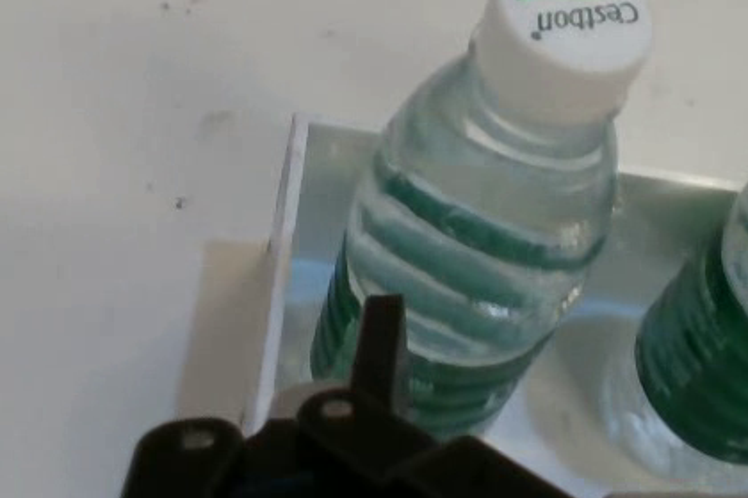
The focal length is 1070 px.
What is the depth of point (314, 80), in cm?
42.5
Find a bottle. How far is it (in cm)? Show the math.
Position in the image: (479, 217)
Opposite edges: (381, 137), (602, 240)
Apparent span = sqrt((602 - 381)^2 + (240 - 137)^2) = 244 px
Real span: about 5.5 cm
Depth = focal length * real span / apparent span = 1070 * 5.5 / 244 = 24.1 cm
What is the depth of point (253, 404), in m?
0.268
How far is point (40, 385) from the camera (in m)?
0.330
